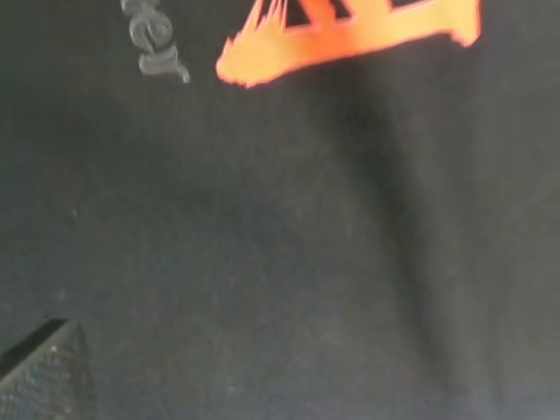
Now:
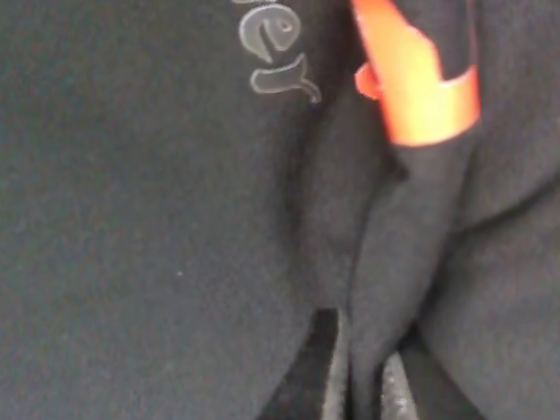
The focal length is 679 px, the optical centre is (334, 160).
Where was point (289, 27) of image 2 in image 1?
[165, 30]
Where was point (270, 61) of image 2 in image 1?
[153, 53]
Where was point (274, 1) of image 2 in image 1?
[154, 12]
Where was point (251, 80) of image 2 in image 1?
[140, 65]
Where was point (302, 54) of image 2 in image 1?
[175, 49]
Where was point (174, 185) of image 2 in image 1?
[74, 146]
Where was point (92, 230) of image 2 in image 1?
[4, 184]
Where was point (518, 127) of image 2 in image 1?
[325, 100]
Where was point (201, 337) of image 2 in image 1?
[93, 269]
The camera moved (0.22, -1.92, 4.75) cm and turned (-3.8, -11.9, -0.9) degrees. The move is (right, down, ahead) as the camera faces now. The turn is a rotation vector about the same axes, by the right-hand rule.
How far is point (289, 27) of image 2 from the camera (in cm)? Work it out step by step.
In image 1: (165, 30)
Lens distortion: small
With the camera's turn undone = (165, 30) rotated by (3.8, 11.9, 0.9) degrees = (310, -15)
Disparity in y = -15 - 27 = -42 px
Pixels from centre = -15 - 160 = -175 px
Depth = (focal length * move down - pixels from centre * move ahead) / disparity = (679 * (-1.92) - (-175) * 4.75) / (-42) = (-1303.68 - (-831.25)) / (-42) = -472.43 / (-42) = 11.2 cm
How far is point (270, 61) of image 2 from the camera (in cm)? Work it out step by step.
In image 1: (153, 53)
Lens distortion: small
With the camera's turn undone = (153, 53) rotated by (3.8, 11.9, 0.9) degrees = (299, 9)
Disparity in y = 9 - 61 = -52 px
Pixels from centre = 9 - 160 = -151 px
Depth = (focal length * move down - pixels from centre * move ahead) / disparity = (679 * (-1.92) - (-151) * 4.75) / (-52) = (-1303.68 - (-717.25)) / (-52) = -586.43 / (-52) = 11.3 cm
